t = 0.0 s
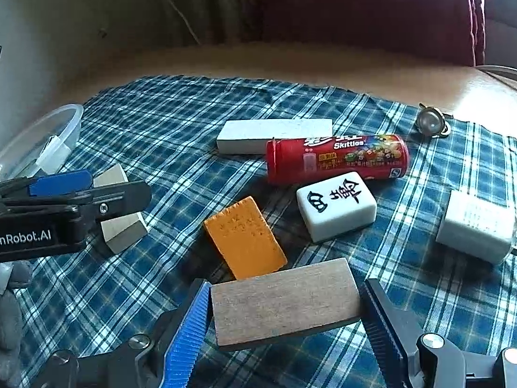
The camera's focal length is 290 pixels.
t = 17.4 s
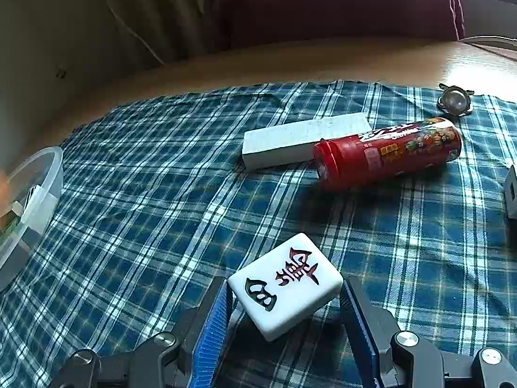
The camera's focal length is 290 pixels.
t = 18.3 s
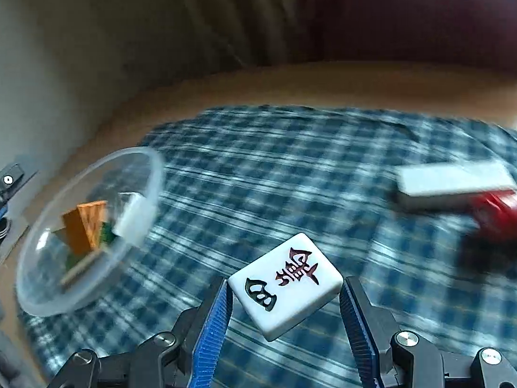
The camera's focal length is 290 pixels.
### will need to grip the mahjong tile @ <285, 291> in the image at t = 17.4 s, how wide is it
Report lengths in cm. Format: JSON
{"answer_cm": 3.8}

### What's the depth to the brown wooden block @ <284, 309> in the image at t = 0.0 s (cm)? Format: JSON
{"answer_cm": 10.6}

